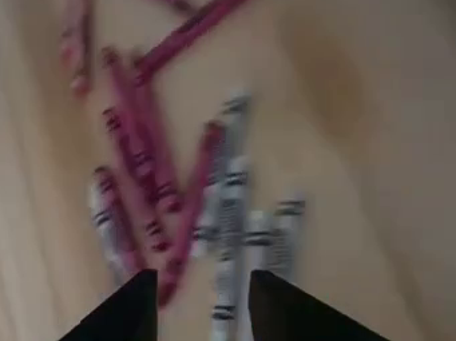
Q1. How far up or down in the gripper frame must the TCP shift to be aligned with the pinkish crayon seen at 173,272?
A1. down 0.040 metres

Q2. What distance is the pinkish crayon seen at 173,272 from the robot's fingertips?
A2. approx. 0.098 metres

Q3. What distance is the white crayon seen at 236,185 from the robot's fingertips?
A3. approx. 0.096 metres

